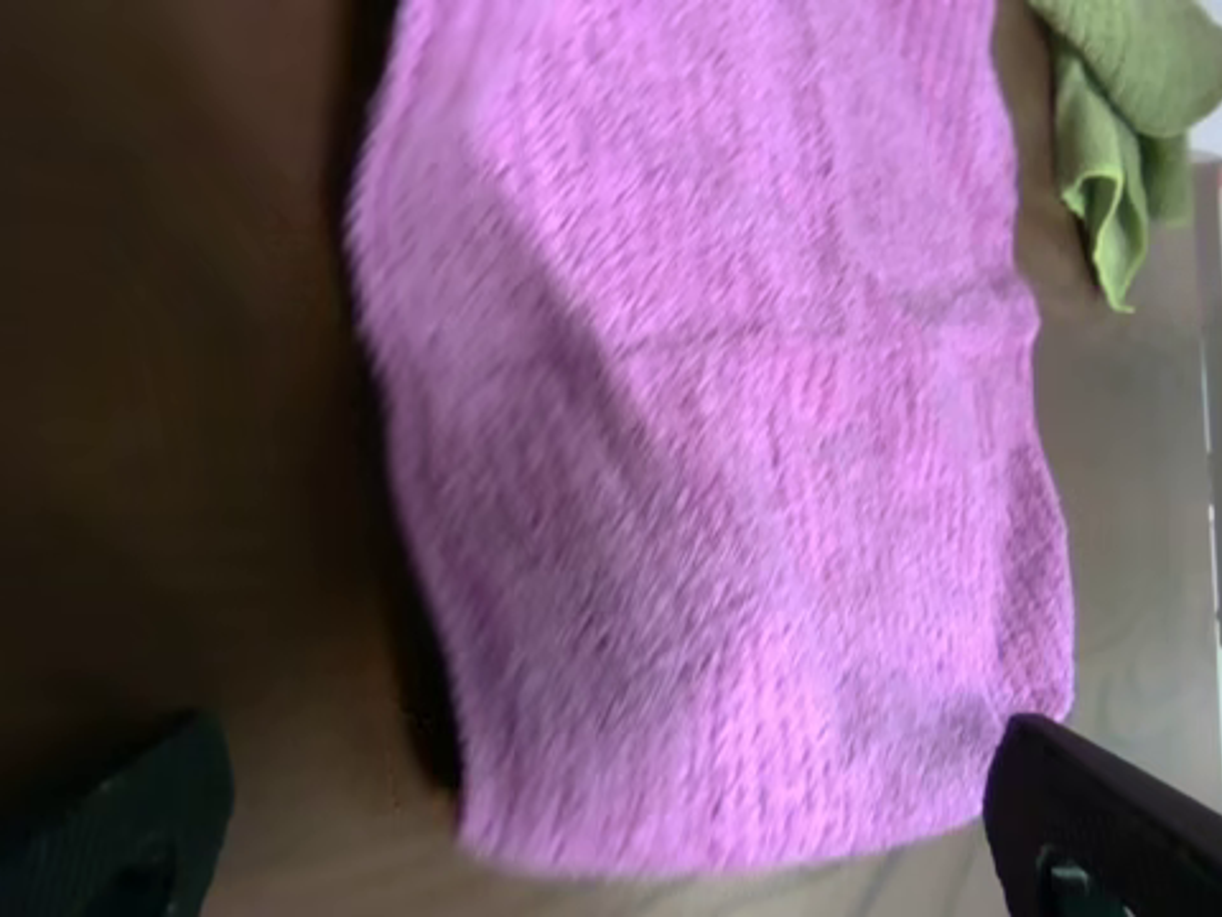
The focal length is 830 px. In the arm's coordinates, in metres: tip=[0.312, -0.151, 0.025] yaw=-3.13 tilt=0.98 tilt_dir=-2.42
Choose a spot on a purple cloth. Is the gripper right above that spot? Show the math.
Purple cloth: pixel (701, 317)
Spot straight below the gripper: (451, 722)
Error right in the picture: about 0.068 m
Error up in the picture: about 0.073 m
Picture right, in the arm's axes = (cos(yaw), sin(yaw)) = (cos(-3.13), sin(-3.13)) = (-1.000, -0.012)
Picture up, in the arm's axes = (-sin(yaw), cos(yaw)) = (0.012, -1.000)
Move = error right * picture right + error up * picture up = 0.068 * (-1.000, -0.012) + 0.073 * (0.012, -1.000) = (-0.067, -0.074) m
Goal = tip + move = (0.312, -0.151) + (-0.067, -0.074) = (0.245, -0.225) m
Length of the move = sqrt((-0.067)^2 + (-0.074)^2) = 0.100 m
Lined up (within 0.02 m)? 0.100 >= 0.02, so no
